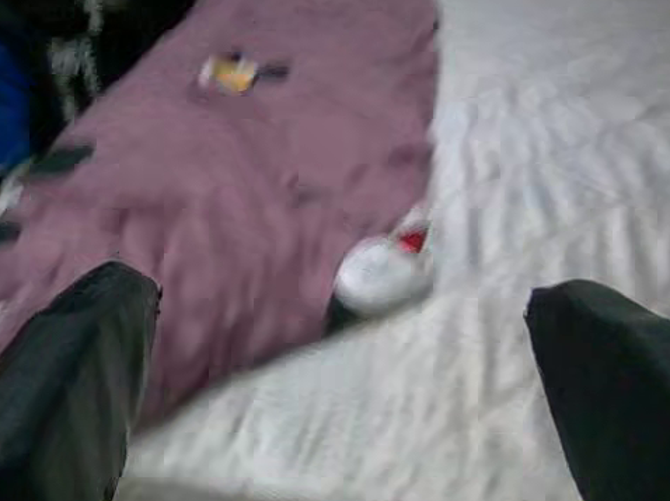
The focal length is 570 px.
The surface at (42,256) and the surface at (566,165) sit about 510 mm from each other.
Of the surface at (489,231) and the surface at (367,482), the more remote from the camera is the surface at (489,231).
Measured from the camera, the surface at (46,170) is 548 mm away.
The surface at (168,442) appears at a camera distance of 325 mm.
